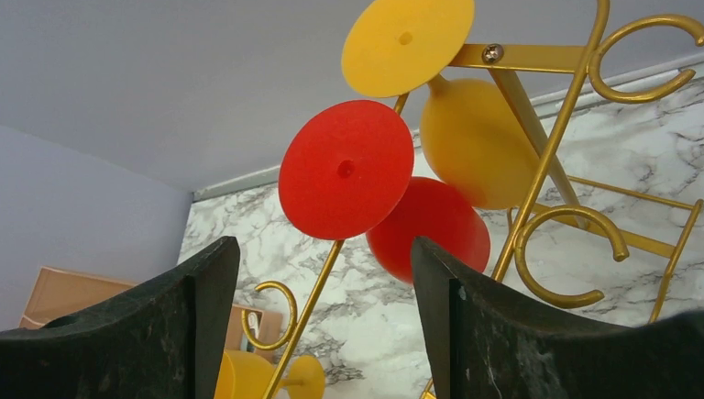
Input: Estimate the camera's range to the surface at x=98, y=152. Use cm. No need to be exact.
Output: About 82 centimeters.
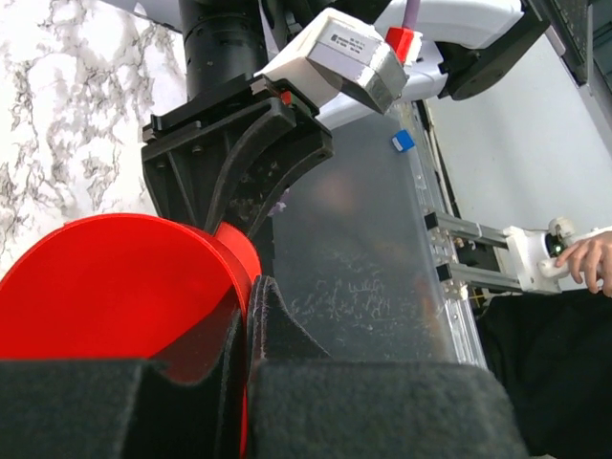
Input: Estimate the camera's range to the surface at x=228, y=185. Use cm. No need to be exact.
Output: About 23 centimeters.
